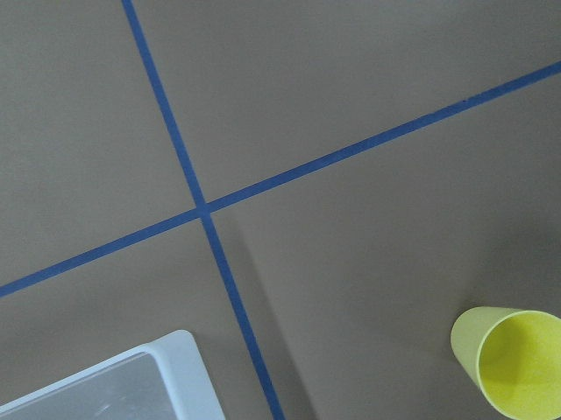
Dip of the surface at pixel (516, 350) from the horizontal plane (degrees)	51
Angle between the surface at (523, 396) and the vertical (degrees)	10
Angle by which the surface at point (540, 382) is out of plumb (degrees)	13
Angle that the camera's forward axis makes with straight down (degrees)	5
